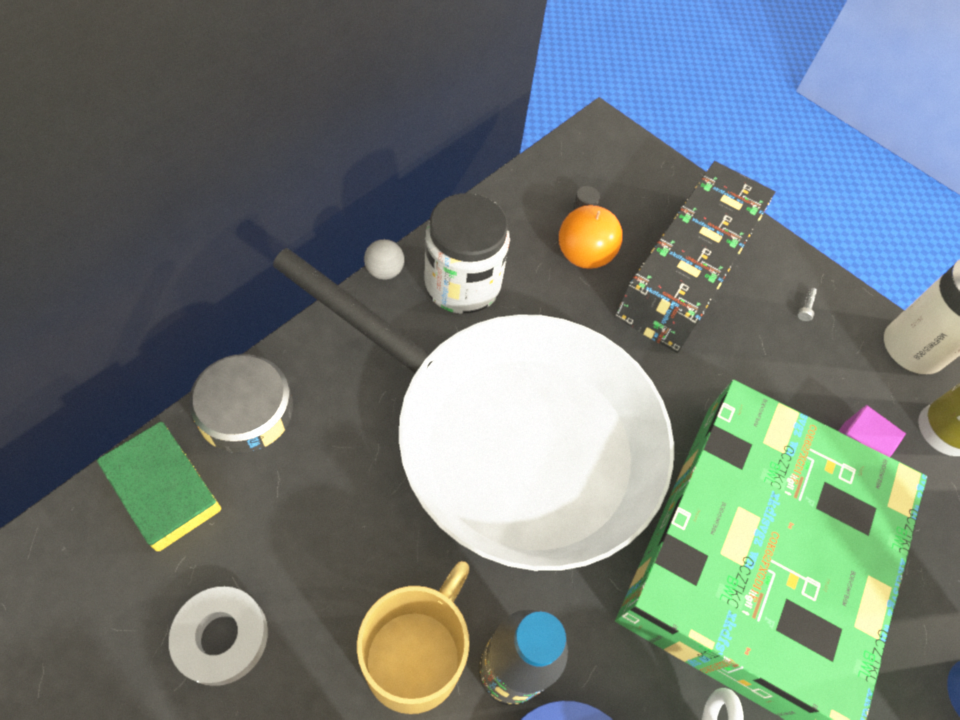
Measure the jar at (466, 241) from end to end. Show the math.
Actual size: about 11.6 cm
Opposite edges: (463, 313), (469, 194)
Apparent size = sqrt((469 - 463)^2 + (313 - 194)^2) = 119 px
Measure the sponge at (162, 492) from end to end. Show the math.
Actual size: about 9.5 cm
Opposite edges: (128, 441), (188, 531)
Apparent size = sqrt((188 - 128)^2 + (531 - 441)^2) = 108 px
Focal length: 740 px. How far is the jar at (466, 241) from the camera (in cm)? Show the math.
Depth = focal length * actual size / apparent size = 740 * 11.6 / 119 = 72.1 cm
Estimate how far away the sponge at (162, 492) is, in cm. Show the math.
Depth = focal length * actual size / apparent size = 740 * 9.5 / 108 = 65.1 cm
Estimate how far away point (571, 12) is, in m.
2.139
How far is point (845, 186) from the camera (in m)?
1.886
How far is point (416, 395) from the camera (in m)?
0.658
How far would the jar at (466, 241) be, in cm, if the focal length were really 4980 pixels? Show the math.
Depth = focal length * actual size / apparent size = 4980 * 11.6 / 119 = 485.4 cm
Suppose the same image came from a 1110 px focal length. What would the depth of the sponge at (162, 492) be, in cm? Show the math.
Depth = focal length * actual size / apparent size = 1110 * 9.5 / 108 = 97.6 cm
